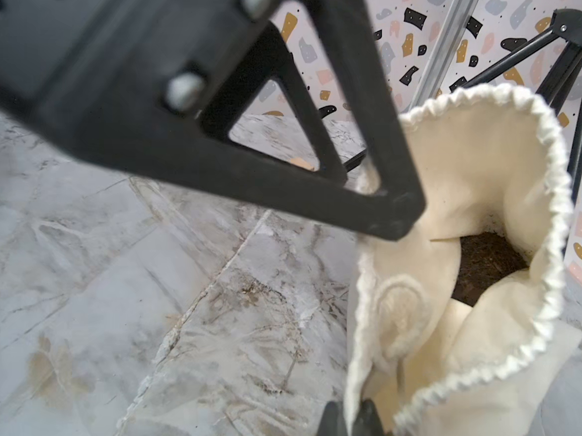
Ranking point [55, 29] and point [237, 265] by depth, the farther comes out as point [237, 265].
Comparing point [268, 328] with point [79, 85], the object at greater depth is point [268, 328].
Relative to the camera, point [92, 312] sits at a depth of 28.8 centimeters.
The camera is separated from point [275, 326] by 30.0 centimeters.
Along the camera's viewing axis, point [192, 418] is 24.1 centimeters out.
